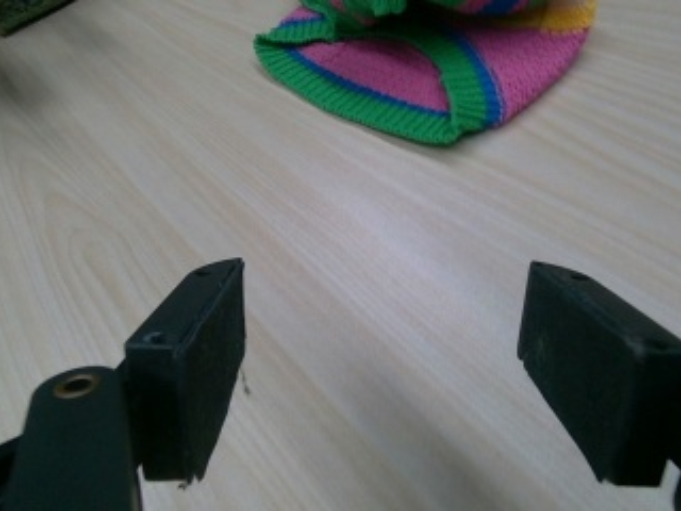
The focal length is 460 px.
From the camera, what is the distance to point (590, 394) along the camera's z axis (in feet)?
0.249

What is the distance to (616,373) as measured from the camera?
70 mm

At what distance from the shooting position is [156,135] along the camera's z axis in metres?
0.256

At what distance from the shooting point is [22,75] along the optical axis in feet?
1.054

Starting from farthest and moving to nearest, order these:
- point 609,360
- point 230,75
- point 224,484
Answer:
point 230,75 > point 224,484 > point 609,360

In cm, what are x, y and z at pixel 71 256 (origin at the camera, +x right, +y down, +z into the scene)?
(-12.7, 0.0, 21.6)

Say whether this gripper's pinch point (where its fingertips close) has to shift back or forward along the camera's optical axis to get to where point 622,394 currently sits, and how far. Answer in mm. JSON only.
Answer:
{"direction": "back", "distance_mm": 44}

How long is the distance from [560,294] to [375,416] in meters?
0.086

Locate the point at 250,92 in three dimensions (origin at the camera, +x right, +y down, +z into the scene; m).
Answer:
(-0.051, -0.093, 0.262)

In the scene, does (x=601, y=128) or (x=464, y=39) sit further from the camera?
(x=464, y=39)

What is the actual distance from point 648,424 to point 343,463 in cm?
9.8

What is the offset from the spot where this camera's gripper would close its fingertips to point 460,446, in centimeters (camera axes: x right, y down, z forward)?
(2.9, 5.2, 2.9)

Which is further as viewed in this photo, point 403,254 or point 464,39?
point 464,39

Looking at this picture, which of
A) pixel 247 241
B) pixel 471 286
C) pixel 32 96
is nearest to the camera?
pixel 471 286

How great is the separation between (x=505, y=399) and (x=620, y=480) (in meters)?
0.080

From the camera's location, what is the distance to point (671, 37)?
226 millimetres

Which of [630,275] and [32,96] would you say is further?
[32,96]

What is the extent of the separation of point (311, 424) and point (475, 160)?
130mm

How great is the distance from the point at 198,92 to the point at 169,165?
2.30 inches

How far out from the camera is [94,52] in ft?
1.057

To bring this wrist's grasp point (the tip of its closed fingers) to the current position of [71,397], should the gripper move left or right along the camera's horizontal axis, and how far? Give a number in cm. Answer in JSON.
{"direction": "left", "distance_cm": 4.4}

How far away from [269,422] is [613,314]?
117mm

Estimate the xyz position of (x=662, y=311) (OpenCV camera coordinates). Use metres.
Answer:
(0.107, 0.019, 0.154)

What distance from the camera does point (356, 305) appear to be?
0.574ft

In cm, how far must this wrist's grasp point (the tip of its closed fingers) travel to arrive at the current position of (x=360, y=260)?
7.4

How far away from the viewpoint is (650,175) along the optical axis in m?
0.184

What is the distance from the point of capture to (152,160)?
0.244 meters
